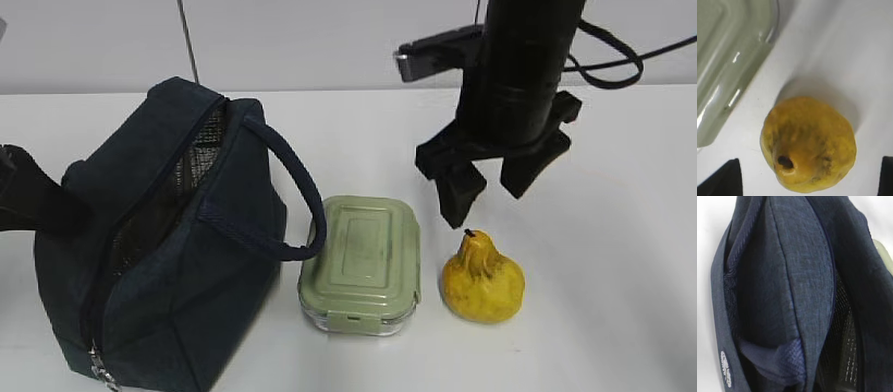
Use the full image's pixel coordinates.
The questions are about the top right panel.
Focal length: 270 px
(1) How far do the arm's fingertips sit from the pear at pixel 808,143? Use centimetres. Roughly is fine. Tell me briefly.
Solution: approx 6 cm
